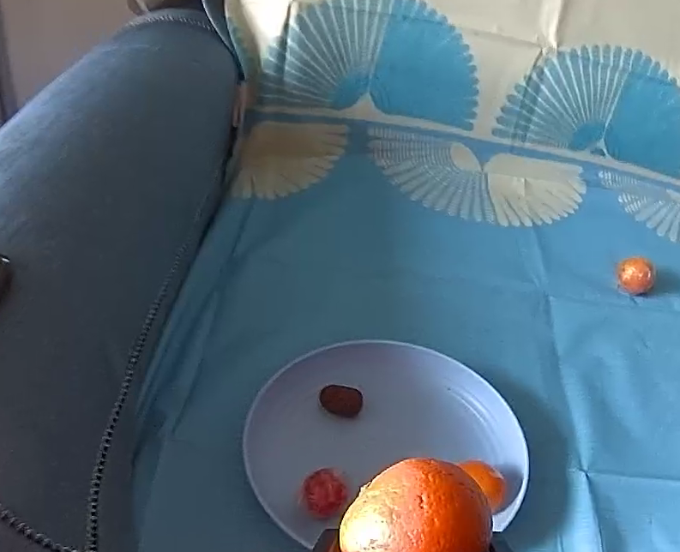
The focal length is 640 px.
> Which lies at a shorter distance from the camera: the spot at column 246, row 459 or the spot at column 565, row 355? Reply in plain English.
In the depth comparison of the spot at column 246, row 459 and the spot at column 565, row 355, the closer one is the spot at column 246, row 459.
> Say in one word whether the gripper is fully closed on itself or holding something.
Holding
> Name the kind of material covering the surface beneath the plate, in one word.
Fabric
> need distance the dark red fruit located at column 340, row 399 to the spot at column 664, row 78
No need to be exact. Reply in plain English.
From the dark red fruit located at column 340, row 399 to the spot at column 664, row 78 it is 603 millimetres.
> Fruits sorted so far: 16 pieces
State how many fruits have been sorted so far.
16 pieces
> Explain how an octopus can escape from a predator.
An octopus can squirt a cloud of ink to hide itself while it swims away.
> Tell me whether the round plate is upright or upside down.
The plate is upright, with items resting on it.
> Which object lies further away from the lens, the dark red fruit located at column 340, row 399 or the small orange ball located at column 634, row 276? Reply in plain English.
Between the dark red fruit located at column 340, row 399 and the small orange ball located at column 634, row 276, the one lying at greater depth is the small orange ball.
